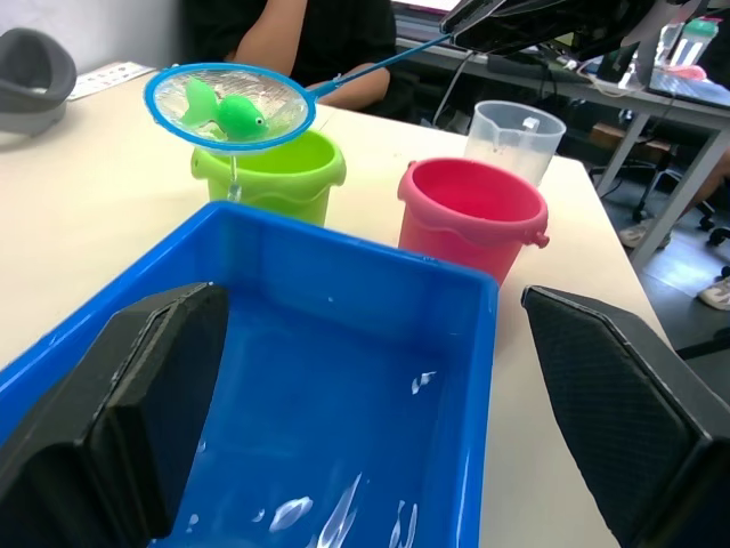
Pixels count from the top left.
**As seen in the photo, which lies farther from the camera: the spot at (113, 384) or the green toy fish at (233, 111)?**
The green toy fish at (233, 111)

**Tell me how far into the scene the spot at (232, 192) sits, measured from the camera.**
Around 29.7 cm

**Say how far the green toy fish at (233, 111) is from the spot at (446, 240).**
Around 15.3 cm

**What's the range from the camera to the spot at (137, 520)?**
Around 6.1 cm

